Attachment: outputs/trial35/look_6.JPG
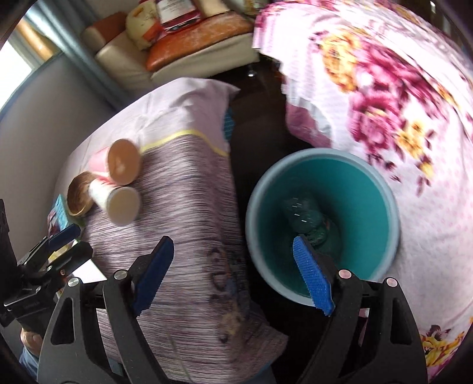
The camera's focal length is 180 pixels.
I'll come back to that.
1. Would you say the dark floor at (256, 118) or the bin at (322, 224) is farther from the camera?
the dark floor
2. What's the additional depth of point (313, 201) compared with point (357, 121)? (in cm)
about 9.1 cm
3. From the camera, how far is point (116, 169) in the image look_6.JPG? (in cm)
about 23.3 cm
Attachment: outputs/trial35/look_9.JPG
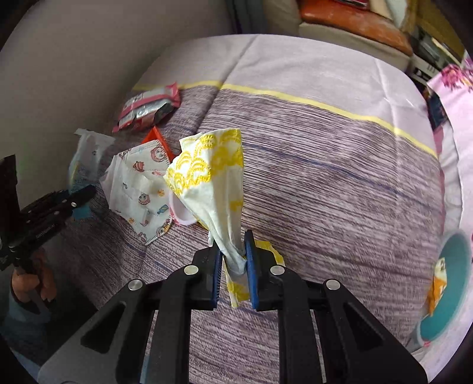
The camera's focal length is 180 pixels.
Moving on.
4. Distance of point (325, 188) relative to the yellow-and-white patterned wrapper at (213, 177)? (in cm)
about 12.9 cm
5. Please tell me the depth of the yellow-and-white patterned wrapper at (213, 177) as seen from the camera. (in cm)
about 8.5 cm
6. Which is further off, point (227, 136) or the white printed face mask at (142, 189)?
the white printed face mask at (142, 189)
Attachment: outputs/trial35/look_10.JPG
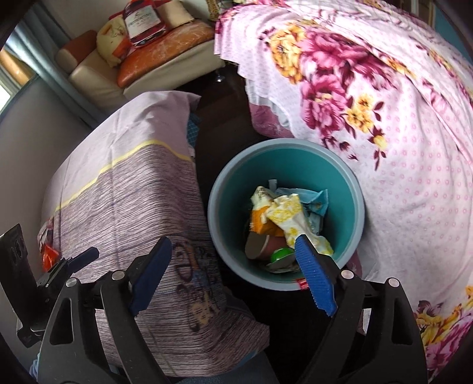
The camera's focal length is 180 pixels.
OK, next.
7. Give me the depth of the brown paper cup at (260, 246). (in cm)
about 29.9 cm
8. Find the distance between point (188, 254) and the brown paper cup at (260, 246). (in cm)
about 12.7 cm
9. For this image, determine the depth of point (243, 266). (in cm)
about 23.5 cm
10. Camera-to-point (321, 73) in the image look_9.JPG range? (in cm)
about 21.3 cm
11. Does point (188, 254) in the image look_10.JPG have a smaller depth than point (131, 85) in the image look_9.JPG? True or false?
true
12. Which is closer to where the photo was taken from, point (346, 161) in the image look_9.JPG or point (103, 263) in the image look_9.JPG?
point (346, 161) in the image look_9.JPG
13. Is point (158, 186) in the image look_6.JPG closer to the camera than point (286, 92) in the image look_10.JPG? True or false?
true
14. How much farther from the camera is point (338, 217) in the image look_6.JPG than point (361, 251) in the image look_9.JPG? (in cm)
22.0 cm
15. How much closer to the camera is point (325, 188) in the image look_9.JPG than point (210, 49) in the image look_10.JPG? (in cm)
64.2 cm
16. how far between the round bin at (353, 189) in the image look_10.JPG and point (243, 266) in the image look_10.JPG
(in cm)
about 19.8 cm
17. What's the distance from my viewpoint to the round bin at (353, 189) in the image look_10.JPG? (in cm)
about 23.1 cm
